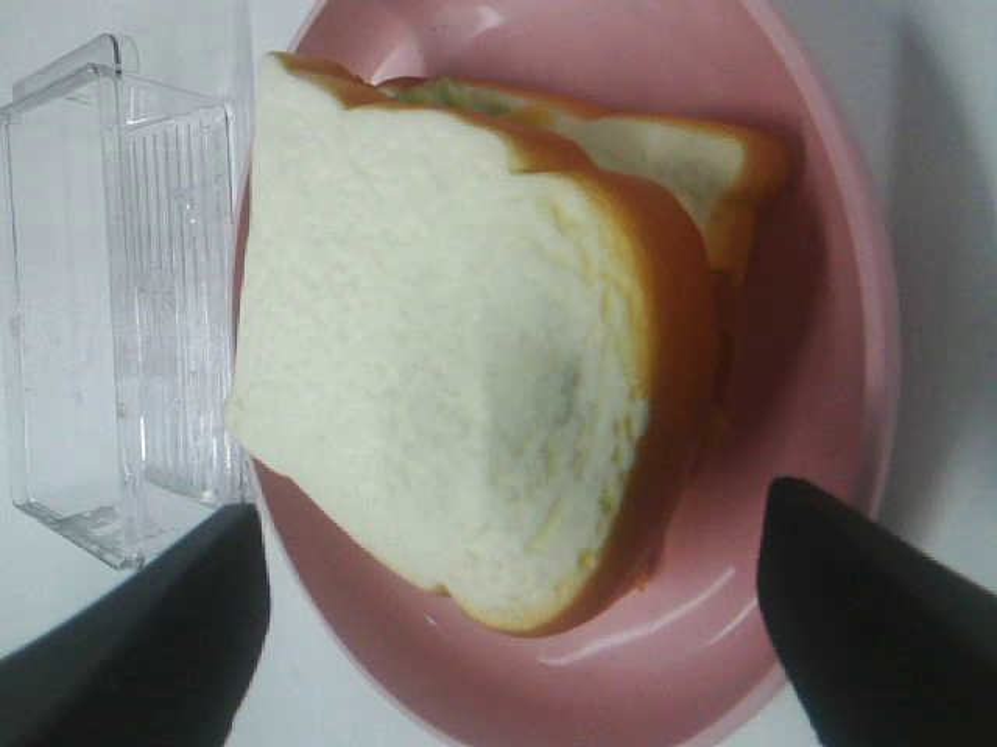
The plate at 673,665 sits 0.085 m from the gripper's fingertips.
